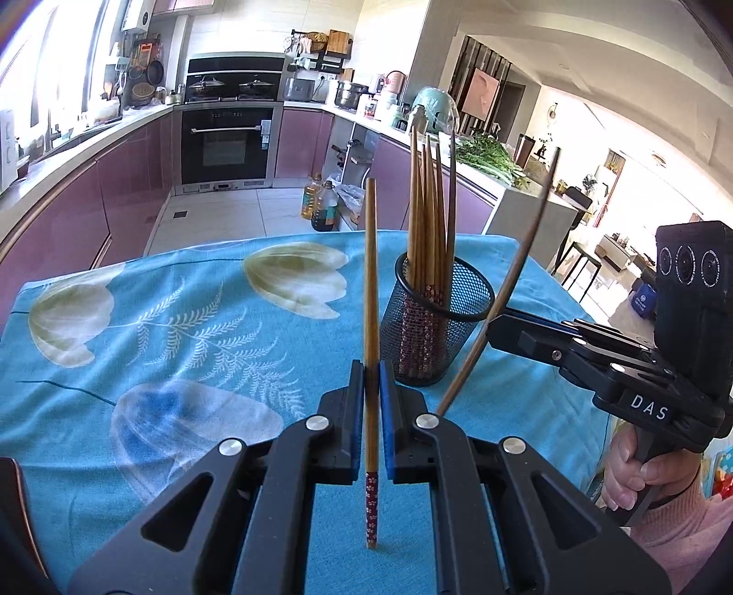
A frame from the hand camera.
further back: the point at (172,209) or the point at (469,63) = The point at (469,63).
camera depth of the point at (163,193) = 162 centimetres.
depth to the point at (492,82) = 266 centimetres.
the point at (207,379) depth value = 20 centimetres.
the point at (268,394) → the point at (492,82) length = 416 centimetres.
